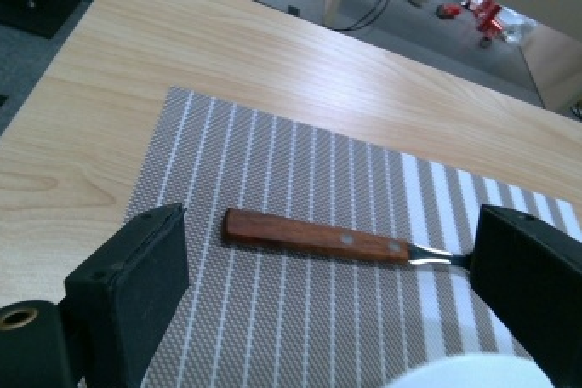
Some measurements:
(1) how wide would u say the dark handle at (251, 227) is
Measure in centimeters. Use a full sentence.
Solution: The dark handle at (251, 227) is roughly 1.3 cm across.
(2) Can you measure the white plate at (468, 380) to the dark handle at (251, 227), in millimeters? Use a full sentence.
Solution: The straight-line distance between the white plate at (468, 380) and the dark handle at (251, 227) is 109 mm.
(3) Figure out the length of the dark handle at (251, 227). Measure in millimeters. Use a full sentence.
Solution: End to end, the dark handle at (251, 227) spans about 96 mm.
